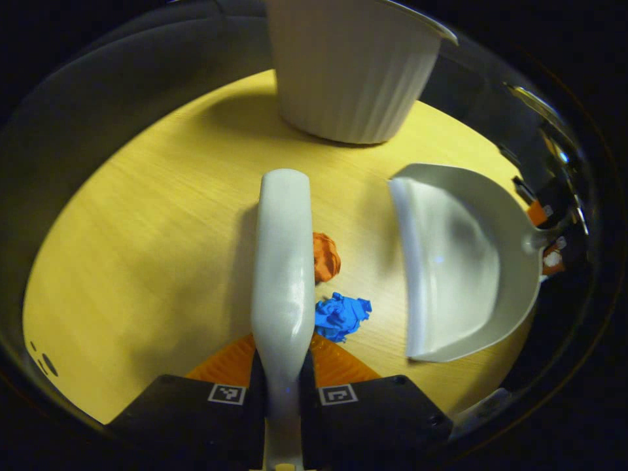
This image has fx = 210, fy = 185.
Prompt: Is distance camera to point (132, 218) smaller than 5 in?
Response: no

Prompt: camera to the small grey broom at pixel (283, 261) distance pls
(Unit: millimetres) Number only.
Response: 115

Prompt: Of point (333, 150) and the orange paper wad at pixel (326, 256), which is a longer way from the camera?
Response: point (333, 150)

